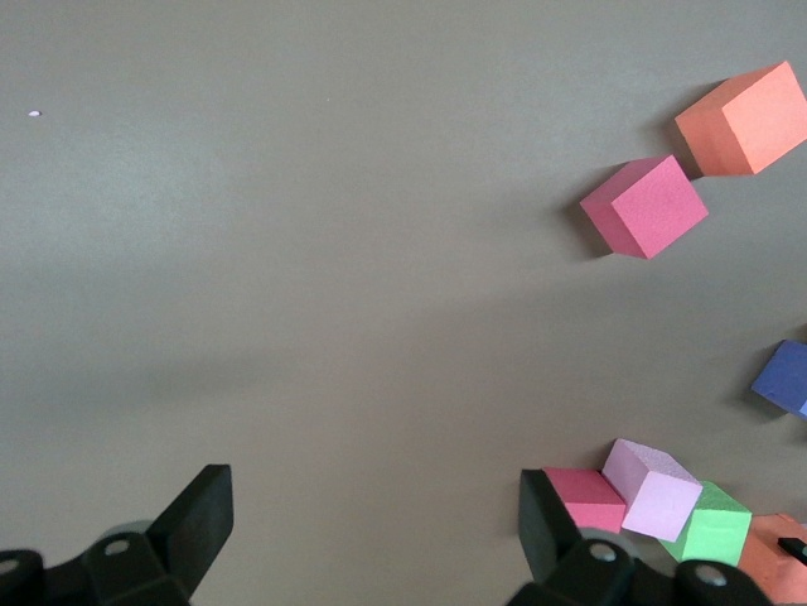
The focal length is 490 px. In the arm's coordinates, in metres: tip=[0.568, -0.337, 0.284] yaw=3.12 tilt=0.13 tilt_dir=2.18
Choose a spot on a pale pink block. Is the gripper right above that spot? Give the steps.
Pale pink block: pixel (660, 491)
Going straight down, the gripper lands at: (370, 315)
Gap right in the image ≈ 0.261 m
Gap up in the image ≈ -0.164 m
Image right, in the arm's axes = (cos(yaw), sin(yaw)) = (cos(3.12), sin(3.12)) = (-1.000, 0.022)
Image up, in the arm's axes = (-sin(yaw), cos(yaw)) = (-0.022, -1.000)
Move = gap right × image right + gap up × image up = 0.261 × (-1.000, 0.022) + (-0.164) × (-0.022, -1.000) = (-0.257, 0.170) m
New position = tip + move = (0.568, -0.337) + (-0.257, 0.170) = (0.311, -0.167) m
Length of the move = √((-0.257)² + 0.170²) = 0.308 m
Lined up (within 0.02 m)? 0.308 ≥ 0.02, so no
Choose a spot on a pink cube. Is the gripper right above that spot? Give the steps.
Pink cube: pixel (595, 505)
Going straight down, the gripper lands at: (370, 315)
Gap right in the image ≈ 0.201 m
Gap up in the image ≈ -0.175 m
Image right, in the arm's axes = (cos(yaw), sin(yaw)) = (cos(3.12), sin(3.12)) = (-1.000, 0.022)
Image up, in the arm's axes = (-sin(yaw), cos(yaw)) = (-0.022, -1.000)
Move = gap right × image right + gap up × image up = 0.201 × (-1.000, 0.022) + (-0.175) × (-0.022, -1.000) = (-0.197, 0.179) m
New position = tip + move = (0.568, -0.337) + (-0.197, 0.179) = (0.371, -0.158) m
Length of the move = √((-0.197)² + 0.179²) = 0.266 m
Lined up (within 0.02 m)? 0.266 ≥ 0.02, so no
